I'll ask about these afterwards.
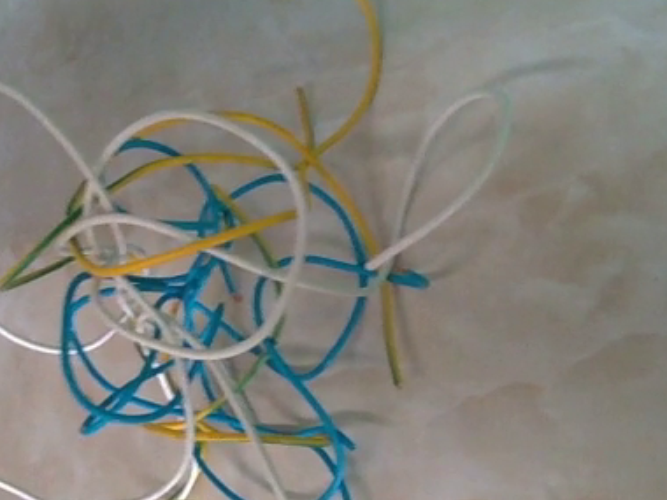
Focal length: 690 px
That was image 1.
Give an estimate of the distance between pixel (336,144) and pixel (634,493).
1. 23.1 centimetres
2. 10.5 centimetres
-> 2
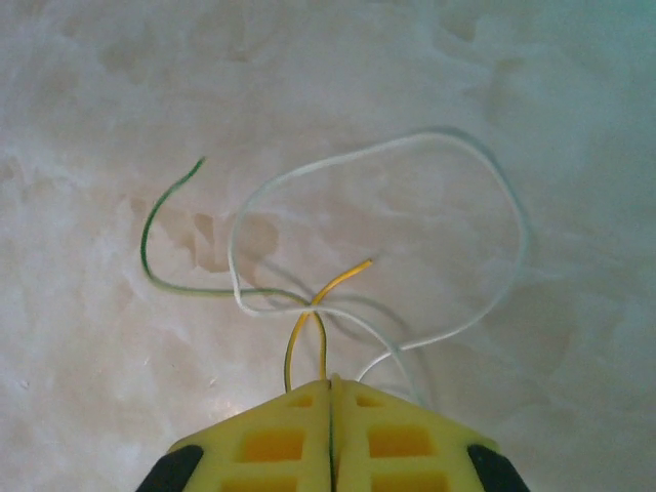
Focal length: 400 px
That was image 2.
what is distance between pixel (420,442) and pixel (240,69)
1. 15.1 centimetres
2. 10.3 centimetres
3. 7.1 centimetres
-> 1
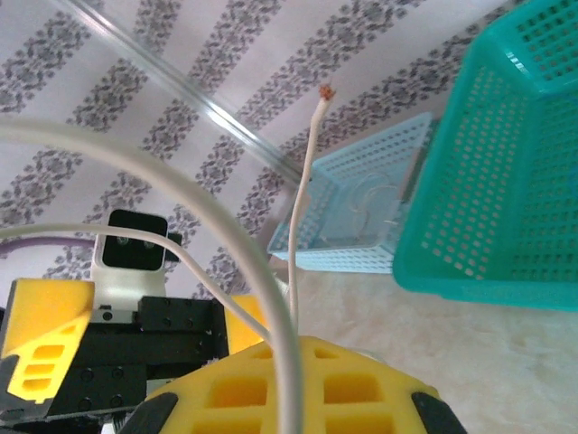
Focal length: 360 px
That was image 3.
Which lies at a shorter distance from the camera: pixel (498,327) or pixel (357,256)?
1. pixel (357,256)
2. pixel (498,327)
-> 2
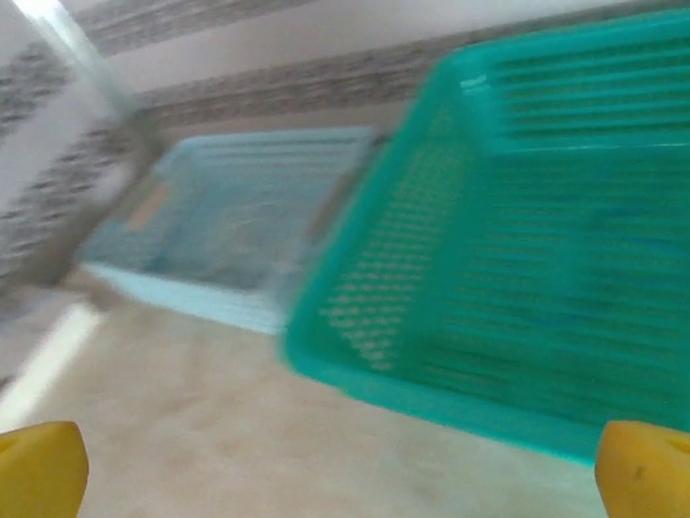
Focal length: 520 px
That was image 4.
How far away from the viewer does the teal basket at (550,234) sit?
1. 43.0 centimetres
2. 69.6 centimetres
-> 1
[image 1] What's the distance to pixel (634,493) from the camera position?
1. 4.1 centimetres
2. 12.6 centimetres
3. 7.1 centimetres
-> 2
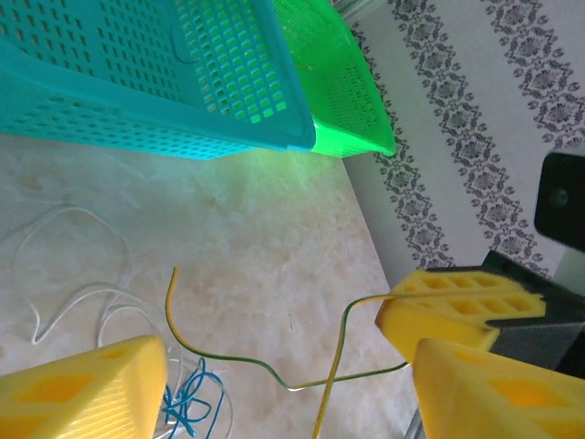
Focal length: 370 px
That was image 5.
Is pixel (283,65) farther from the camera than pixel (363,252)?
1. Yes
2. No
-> 2
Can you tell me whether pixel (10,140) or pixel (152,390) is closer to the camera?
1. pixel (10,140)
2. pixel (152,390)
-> 2
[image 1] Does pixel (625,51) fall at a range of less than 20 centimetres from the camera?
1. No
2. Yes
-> 2
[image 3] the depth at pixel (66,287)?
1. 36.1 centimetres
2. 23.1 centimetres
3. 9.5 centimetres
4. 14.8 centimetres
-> 4
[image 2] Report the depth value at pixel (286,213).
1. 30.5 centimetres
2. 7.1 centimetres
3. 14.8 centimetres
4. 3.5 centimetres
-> 3
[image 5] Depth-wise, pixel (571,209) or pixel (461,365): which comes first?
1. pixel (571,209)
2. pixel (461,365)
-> 2
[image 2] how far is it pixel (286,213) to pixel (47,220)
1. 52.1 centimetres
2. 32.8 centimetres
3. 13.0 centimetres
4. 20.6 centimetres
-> 3
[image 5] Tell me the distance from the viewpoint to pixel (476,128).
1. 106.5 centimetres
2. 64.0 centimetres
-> 2
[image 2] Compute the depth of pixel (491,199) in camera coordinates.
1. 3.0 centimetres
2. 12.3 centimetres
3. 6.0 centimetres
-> 2
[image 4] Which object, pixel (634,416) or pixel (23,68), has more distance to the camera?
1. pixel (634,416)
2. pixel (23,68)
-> 2
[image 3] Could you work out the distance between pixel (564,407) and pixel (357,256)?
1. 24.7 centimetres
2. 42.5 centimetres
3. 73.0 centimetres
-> 1
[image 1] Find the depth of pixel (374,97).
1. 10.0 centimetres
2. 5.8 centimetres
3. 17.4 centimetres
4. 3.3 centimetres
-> 3
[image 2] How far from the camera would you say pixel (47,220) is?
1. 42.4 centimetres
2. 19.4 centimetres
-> 2
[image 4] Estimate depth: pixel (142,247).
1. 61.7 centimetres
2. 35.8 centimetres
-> 1
